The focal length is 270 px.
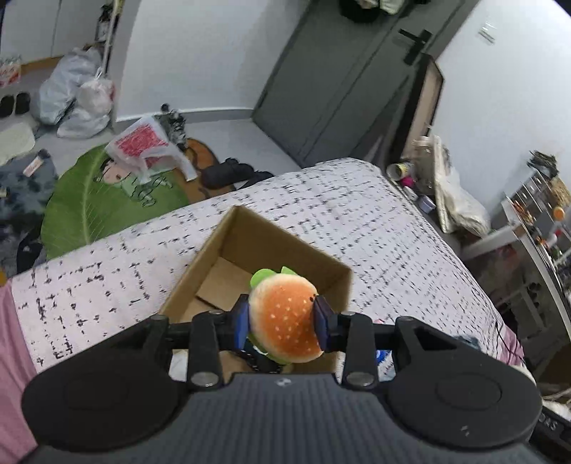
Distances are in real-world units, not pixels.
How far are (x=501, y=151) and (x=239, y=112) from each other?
4.757 feet

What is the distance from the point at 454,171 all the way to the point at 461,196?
0.102 m

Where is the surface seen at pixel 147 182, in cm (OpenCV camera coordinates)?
(-51.8, -21.1, 90.8)

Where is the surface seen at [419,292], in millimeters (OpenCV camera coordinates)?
(272, 108, 472)

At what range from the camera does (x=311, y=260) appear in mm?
301

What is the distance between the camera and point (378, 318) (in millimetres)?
387

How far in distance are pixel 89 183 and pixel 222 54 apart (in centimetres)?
87.7

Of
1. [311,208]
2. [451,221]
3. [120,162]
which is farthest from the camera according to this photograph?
[120,162]

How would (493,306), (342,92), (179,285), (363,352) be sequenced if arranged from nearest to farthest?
(363,352)
(179,285)
(493,306)
(342,92)

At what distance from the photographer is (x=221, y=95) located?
51.70 inches

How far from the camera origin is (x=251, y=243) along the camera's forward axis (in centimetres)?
31.1

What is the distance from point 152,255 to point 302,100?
1.361 m

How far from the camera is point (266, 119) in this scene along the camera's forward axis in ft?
5.134

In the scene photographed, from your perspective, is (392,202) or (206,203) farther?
(392,202)

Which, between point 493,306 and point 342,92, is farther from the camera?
point 342,92

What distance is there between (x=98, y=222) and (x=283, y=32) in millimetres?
1334

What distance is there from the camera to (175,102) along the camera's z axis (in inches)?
44.98

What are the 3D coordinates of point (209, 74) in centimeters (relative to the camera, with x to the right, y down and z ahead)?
(-37.6, -83.5, 113.6)

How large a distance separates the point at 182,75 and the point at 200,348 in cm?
133.5

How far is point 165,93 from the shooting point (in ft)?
3.462

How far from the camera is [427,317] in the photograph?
1.422ft

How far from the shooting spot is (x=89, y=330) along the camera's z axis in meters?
0.206
